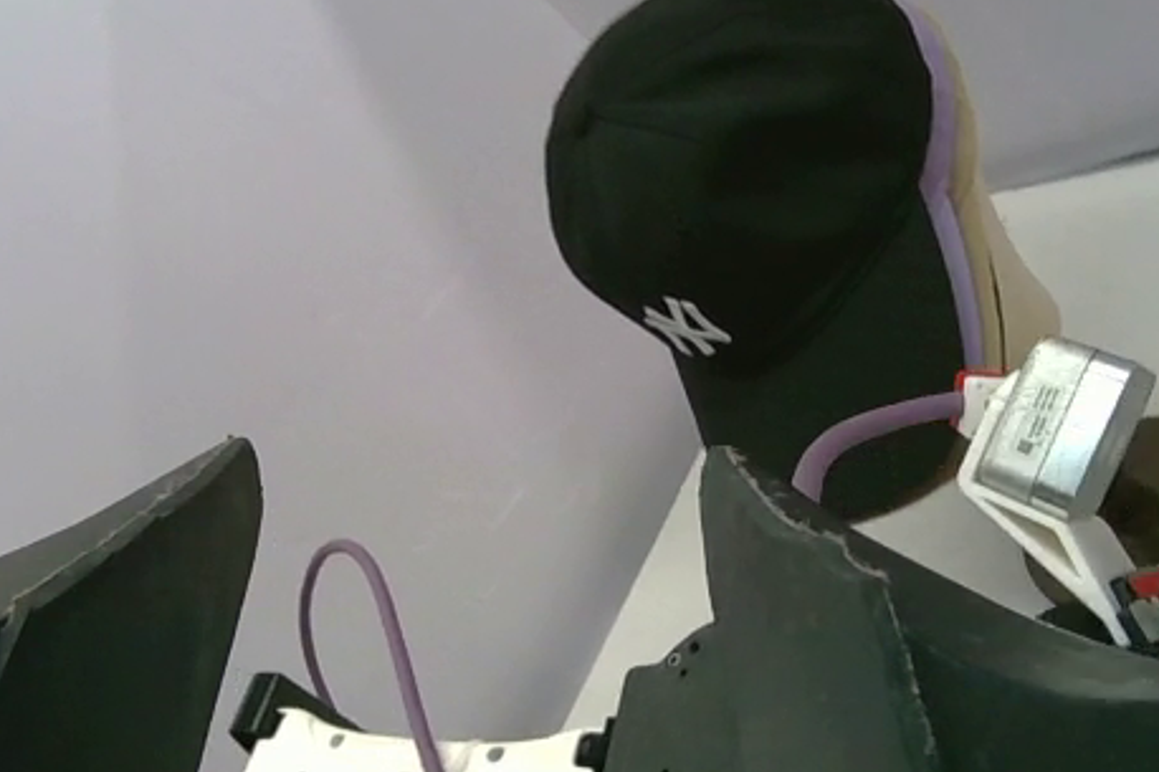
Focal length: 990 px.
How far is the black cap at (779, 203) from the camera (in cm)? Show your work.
Actual size ≈ 15.8 cm
Edge pixels: (603, 298), (938, 119)
Size in pixels = √((938 - 603)² + (298 - 119)²) = 380 px
Distance from the camera = focal length · actual size / size in pixels = 990 · 15.8 / 380 = 41.2 cm
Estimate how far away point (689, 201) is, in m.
0.40
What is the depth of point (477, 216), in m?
1.02
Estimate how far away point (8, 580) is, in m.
0.09
